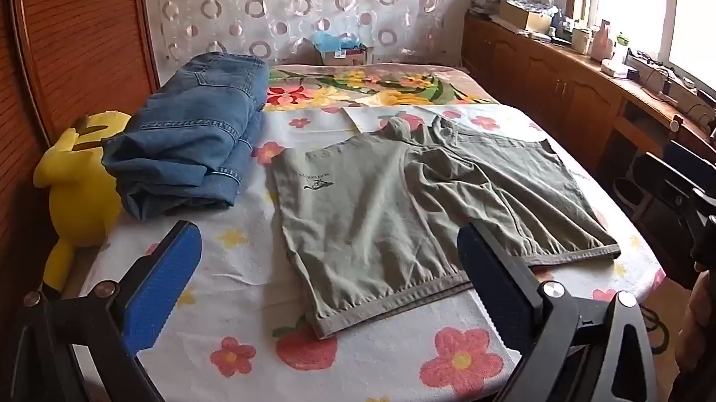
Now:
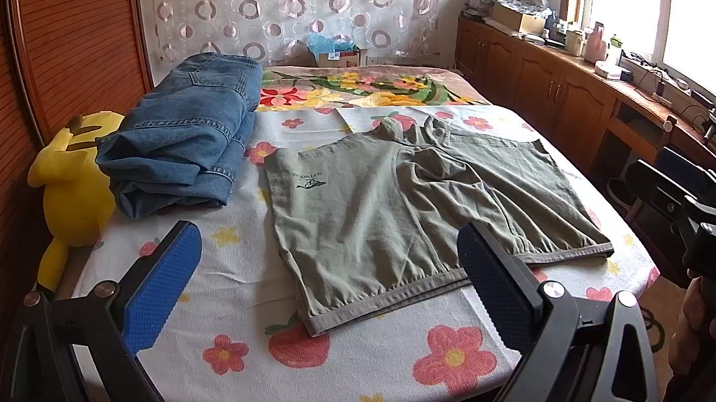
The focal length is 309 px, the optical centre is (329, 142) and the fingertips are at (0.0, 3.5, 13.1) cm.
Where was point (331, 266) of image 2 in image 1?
[338, 268]
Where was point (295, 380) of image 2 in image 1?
[302, 383]
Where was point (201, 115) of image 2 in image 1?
[208, 116]
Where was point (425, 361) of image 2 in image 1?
[431, 363]
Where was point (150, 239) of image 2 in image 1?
[156, 241]
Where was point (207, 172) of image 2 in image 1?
[214, 173]
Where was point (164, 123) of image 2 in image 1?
[171, 124]
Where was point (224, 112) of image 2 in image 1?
[231, 113]
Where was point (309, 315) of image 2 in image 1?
[317, 317]
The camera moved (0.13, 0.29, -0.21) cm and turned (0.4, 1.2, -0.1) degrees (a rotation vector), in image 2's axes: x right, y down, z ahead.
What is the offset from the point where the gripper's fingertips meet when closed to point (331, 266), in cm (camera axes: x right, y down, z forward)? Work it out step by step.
Match in image 1: (338, 268)
Lens distortion: small
Without the rotation = (338, 268) rotated by (-0.4, -1.2, 0.1) degrees = (331, 270)
Disparity in y = 270 − 266 = 4 px, too small to triangulate
Depth by eye ≈ 25.4 cm
Right of the camera ≈ 0.1 cm
Down from the camera ≈ 10.8 cm
Offset = (right, down, depth) − fingertips = (0.1, 10.8, 25.4) − (0.0, 3.5, 13.1) = (0.1, 7.3, 12.3) cm
Between the fingers? no
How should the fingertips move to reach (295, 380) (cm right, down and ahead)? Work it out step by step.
Match in image 1: (302, 383)
Lens distortion: too large to triangulate
Depth by eye ≈ 16.9 cm
Right of the camera ≈ -2.4 cm
Down from the camera ≈ 16.8 cm
Offset = (right, down, depth) − fingertips = (-2.4, 16.8, 16.9) − (0.0, 3.5, 13.1) = (-2.4, 13.3, 3.8) cm
Between the fingers? no
